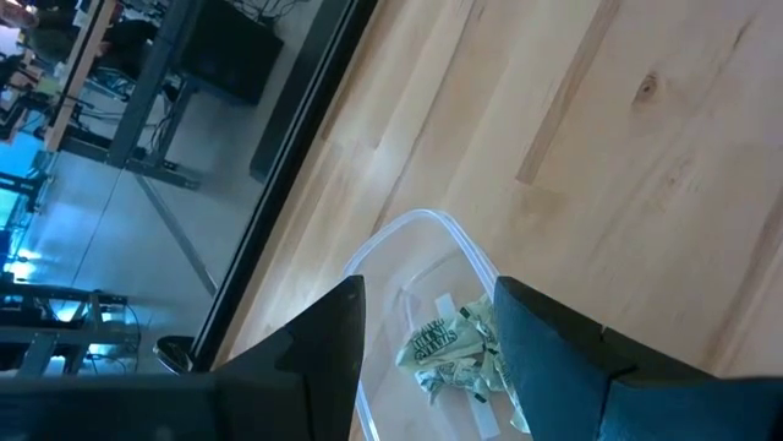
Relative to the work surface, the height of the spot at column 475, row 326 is two centimetres.
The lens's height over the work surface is twenty-one centimetres.
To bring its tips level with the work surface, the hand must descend twelve centimetres.
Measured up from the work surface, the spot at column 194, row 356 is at two centimetres.
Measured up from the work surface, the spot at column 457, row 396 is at zero centimetres.
